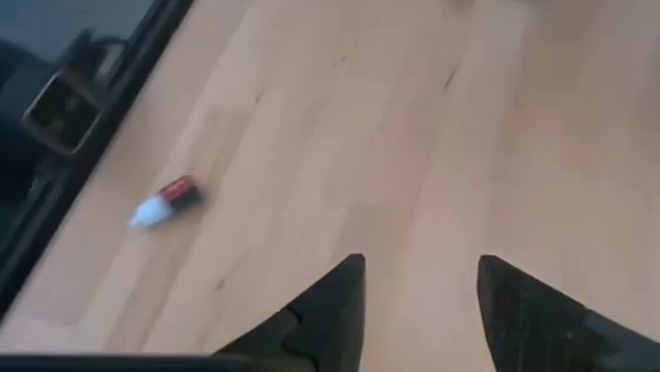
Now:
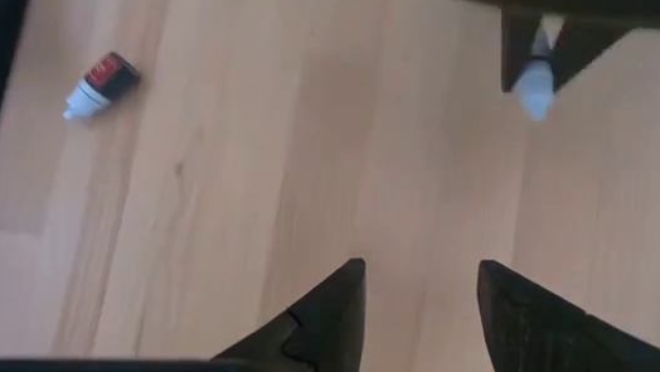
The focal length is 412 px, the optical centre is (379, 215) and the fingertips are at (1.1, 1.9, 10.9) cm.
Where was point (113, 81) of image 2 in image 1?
[181, 197]
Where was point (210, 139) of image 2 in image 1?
[256, 260]
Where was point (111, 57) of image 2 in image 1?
[185, 178]
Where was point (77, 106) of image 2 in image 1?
[144, 216]
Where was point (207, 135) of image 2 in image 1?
[253, 256]
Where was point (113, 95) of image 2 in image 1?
[177, 208]
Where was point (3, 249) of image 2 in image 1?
[37, 336]
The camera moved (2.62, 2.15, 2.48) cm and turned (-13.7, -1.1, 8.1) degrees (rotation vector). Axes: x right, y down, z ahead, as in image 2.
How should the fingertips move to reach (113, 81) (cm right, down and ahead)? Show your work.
In image 1: (181, 197)
Lens distortion: small
Without the rotation = (181, 197) rotated by (13.7, 1.1, -8.1) degrees = (177, 125)
Disparity in x = 177 − 113 = 64 px
Pixels from centre = 177 − 379 = -202 px
Depth = (focal length × move right − pixels from centre × move ahead) ÷ disparity = (412 × 2.62 − (-202) × 2.48) ÷ 64 = (1079.44 − (-500.96)) ÷ 64 = 1580.4 ÷ 64 = 24.7 cm
Right of the camera ≈ -16.1 cm
Down from the camera ≈ -8.1 cm
Offset = (right, down, depth) − fingertips = (-16.1, -8.1, 24.7) − (1.1, 1.9, 10.9) = (-17.2, -10.0, 13.8) cm
If I closed now, would that point be between the fingertips? no
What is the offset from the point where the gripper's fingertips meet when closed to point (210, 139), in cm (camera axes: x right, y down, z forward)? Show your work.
In image 1: (256, 260)
Lens distortion: small
Without the rotation = (256, 260) rotated by (13.7, 1.1, -8.1) degrees = (265, 178)
Disparity in x = 265 − 210 = 55 px
Pixels from centre = 265 − 379 = -114 px
Depth = (focal length × move right − pixels from centre × move ahead) ÷ disparity = (412 × 2.62 − (-114) × 2.48) ÷ 55 = (1079.44 − (-282.72)) ÷ 55 = 1362.16 ÷ 55 = 24.8 cm
Right of the camera = (x − centre x) × depth ÷ focal length = (210 − 379) × 24.8 ÷ 412 = -10.2 cm
Down from the camera = (y − centre y) × depth ÷ focal length = (139 − 215) × 24.8 ÷ 412 = -4.6 cm
Offset = (right, down, depth) − fingertips = (-10.2, -4.6, 24.8) − (1.1, 1.9, 10.9) = (-11.3, -6.5, 13.9) cm
If I closed now, would that point be between the fingertips? no
